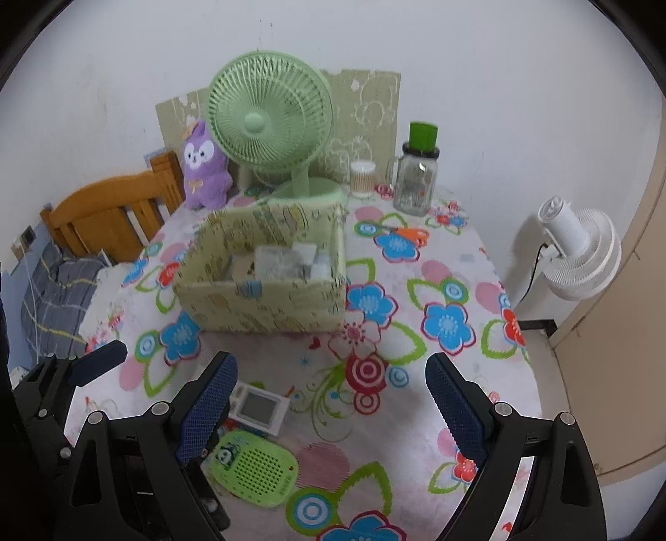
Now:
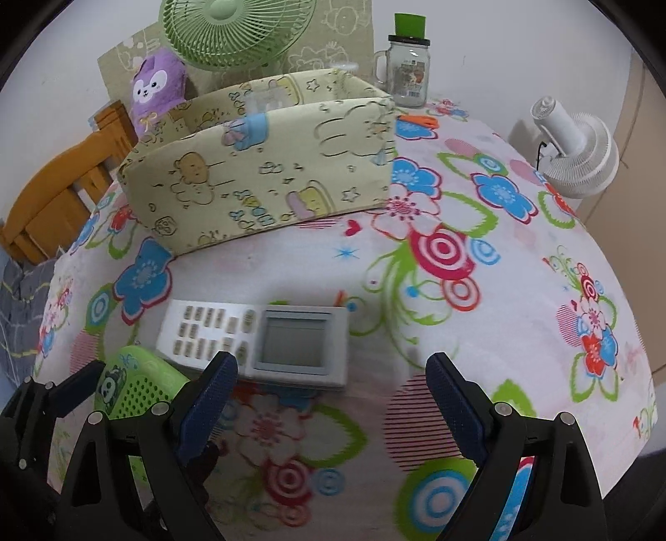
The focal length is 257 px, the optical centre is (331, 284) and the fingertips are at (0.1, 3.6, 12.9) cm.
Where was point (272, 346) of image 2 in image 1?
[247, 407]
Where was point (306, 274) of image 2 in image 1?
[277, 369]
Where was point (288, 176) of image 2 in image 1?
[274, 313]
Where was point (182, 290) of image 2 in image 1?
[206, 356]
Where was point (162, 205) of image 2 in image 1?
[199, 309]
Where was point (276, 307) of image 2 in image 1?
[254, 388]
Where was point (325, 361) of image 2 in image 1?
[270, 422]
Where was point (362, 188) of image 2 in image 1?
[322, 323]
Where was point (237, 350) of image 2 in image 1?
[231, 404]
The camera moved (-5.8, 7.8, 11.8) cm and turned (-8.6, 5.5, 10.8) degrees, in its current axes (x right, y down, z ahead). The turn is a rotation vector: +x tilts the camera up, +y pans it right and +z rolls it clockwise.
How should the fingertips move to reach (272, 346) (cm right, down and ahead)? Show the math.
In image 1: (247, 407)
Lens distortion: too large to triangulate
Depth by eye: about 13.4 cm
Right of the camera: about -3.2 cm
Down from the camera: about 3.4 cm
Offset = (right, down, depth) - fingertips = (-3.2, 3.4, 13.4) - (0.1, 3.6, 12.9) = (-3.3, -0.2, 0.5) cm
Would the fingertips close on that exact spot? maybe
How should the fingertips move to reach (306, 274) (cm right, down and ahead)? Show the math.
In image 1: (277, 369)
Lens distortion: too large to triangulate
Depth by eye: about 18.0 cm
Right of the camera = (x - centre x) * depth / focal length = (306 - 331) * 18.0 / 257 = -1.8 cm
Down from the camera = (y - centre y) * depth / focal length = (274 - 284) * 18.0 / 257 = -0.7 cm
Offset = (right, down, depth) - fingertips = (-1.8, -0.7, 18.0) - (0.1, 3.6, 12.9) = (-1.9, -4.3, 5.1) cm
Would the fingertips close on that exact spot? no
